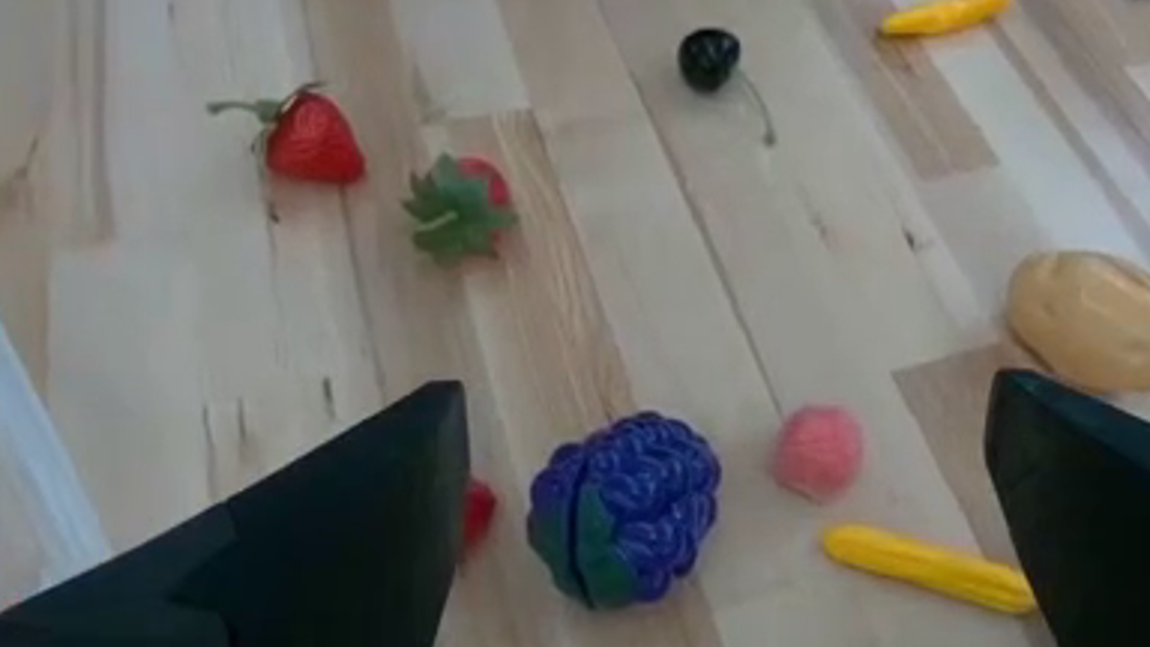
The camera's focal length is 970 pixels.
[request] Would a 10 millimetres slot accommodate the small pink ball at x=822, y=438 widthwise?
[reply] no
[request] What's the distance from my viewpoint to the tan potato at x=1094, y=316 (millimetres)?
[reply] The tan potato at x=1094, y=316 is at a depth of 314 millimetres.
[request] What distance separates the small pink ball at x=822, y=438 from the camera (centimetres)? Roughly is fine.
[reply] Looking through the camera, the small pink ball at x=822, y=438 is about 29 centimetres away.
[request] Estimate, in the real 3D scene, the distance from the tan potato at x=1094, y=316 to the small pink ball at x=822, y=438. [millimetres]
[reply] A straight line from the tan potato at x=1094, y=316 to the small pink ball at x=822, y=438 would be 102 millimetres long.
